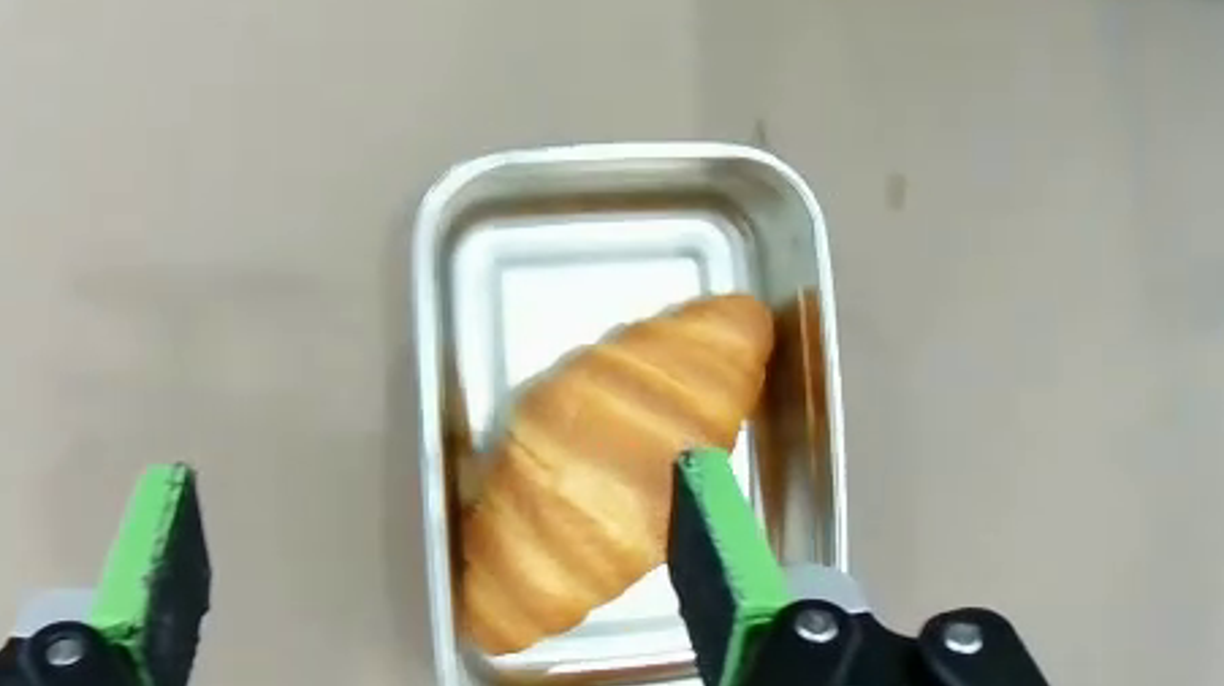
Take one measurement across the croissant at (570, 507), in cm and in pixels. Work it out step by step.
Actual size ≈ 13.6 cm
Edges: (483, 649), (700, 299)
Size in the image = √((700 - 483)² + (649 - 299)²) = 412 px
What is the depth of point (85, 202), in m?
0.341
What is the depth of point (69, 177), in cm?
34.2
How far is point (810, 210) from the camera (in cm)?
29.8
